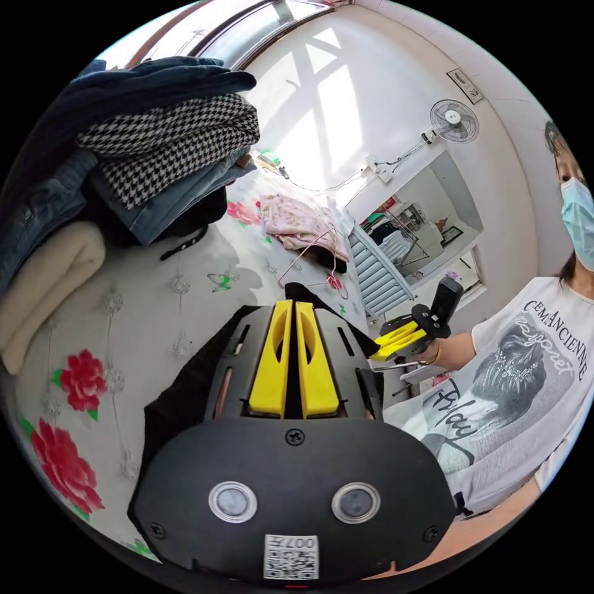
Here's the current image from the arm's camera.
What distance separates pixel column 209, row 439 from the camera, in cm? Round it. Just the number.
4
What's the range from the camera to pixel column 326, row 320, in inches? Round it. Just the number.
4
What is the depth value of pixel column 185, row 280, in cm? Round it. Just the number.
27
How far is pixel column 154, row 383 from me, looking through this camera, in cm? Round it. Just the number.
16
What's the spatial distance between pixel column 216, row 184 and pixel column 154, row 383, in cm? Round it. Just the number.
35
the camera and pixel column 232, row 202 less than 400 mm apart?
no
